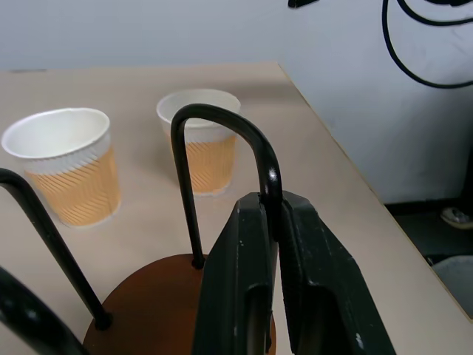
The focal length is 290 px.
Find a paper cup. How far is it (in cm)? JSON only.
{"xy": [75, 180], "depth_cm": 22.0}
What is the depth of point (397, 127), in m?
0.877
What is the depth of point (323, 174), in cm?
31.1
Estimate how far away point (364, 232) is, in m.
0.252
